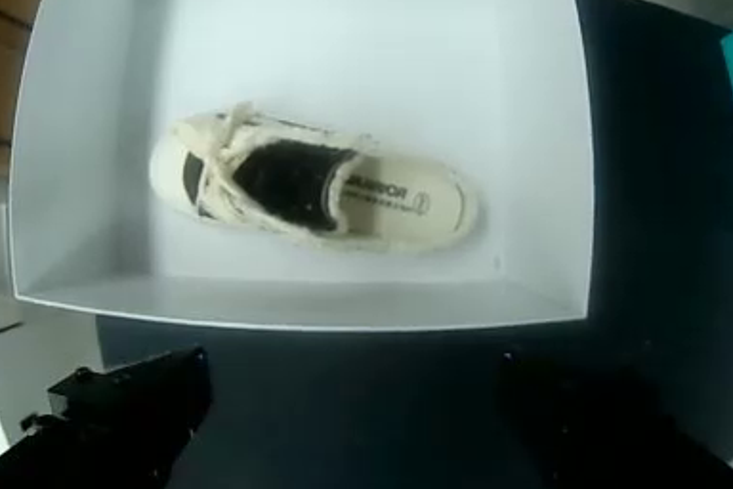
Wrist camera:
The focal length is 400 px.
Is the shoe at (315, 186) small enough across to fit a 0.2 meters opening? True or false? true
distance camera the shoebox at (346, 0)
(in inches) 13 inches
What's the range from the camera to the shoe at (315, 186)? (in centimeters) 26 centimeters
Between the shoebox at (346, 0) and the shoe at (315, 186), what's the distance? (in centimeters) 20 centimeters
